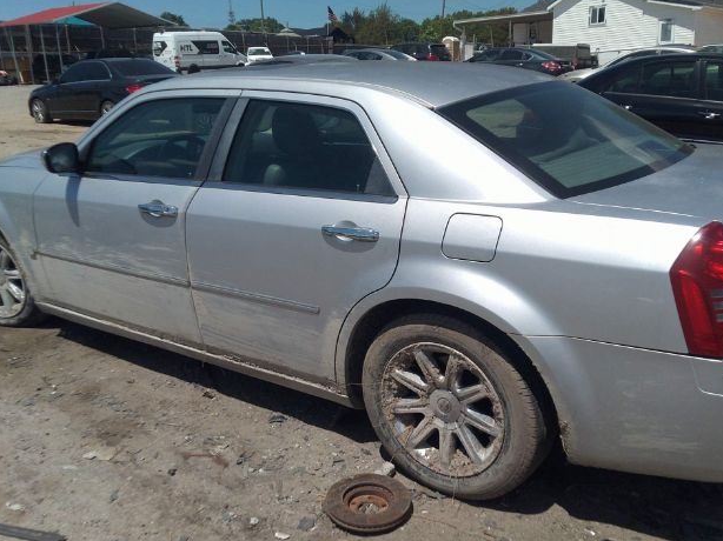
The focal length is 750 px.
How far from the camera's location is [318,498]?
3.12m

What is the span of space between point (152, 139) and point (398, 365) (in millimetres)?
1986

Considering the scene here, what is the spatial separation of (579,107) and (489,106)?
24.1 inches

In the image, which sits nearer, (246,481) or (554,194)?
(554,194)

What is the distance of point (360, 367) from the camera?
3.27m

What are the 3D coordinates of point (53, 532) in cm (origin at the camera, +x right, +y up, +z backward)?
(-121, -103, -296)

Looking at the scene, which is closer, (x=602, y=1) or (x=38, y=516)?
(x=38, y=516)

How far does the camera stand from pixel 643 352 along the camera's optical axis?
96.1 inches

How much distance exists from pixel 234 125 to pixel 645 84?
22.4 feet

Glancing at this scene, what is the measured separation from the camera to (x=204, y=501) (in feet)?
10.2

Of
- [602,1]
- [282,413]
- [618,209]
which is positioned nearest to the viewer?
[618,209]

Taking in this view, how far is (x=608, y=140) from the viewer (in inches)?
133

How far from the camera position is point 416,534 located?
2.86 m

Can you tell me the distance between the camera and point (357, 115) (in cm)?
322

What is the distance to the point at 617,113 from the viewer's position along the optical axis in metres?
3.76

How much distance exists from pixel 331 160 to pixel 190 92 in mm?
1032

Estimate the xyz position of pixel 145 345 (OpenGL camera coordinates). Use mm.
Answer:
(-1382, -480, -4822)

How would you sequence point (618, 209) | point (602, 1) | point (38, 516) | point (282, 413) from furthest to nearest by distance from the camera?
point (602, 1)
point (282, 413)
point (38, 516)
point (618, 209)

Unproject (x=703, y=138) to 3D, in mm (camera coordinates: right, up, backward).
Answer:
(3902, 1510, -8490)

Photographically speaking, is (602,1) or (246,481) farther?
(602,1)

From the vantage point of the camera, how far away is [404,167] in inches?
119

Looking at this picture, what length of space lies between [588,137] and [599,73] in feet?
22.0

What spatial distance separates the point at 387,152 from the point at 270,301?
2.82 ft
